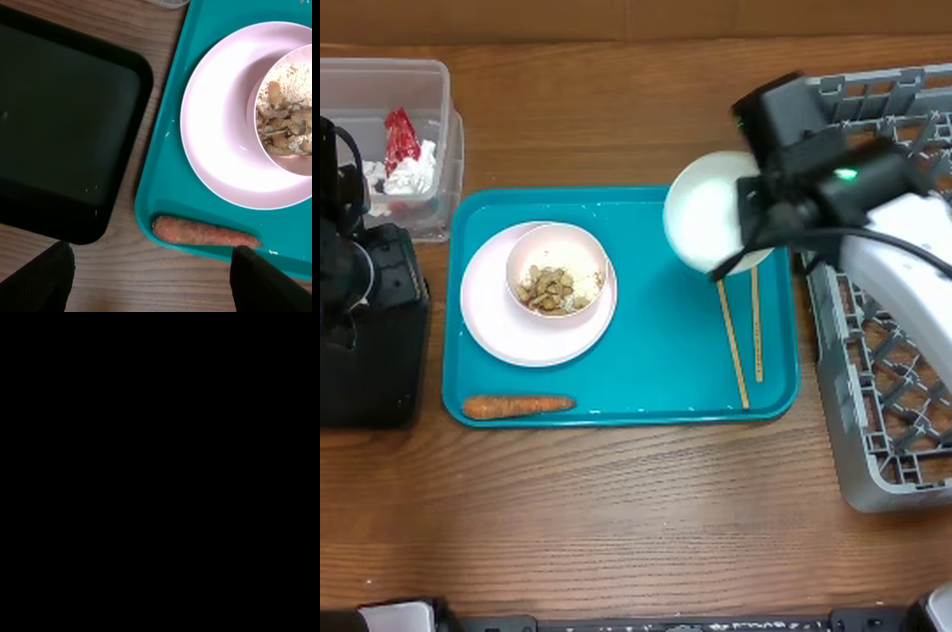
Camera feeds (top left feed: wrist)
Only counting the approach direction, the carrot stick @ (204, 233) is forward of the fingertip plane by 158mm.
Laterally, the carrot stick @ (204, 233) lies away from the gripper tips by 54mm to the right.
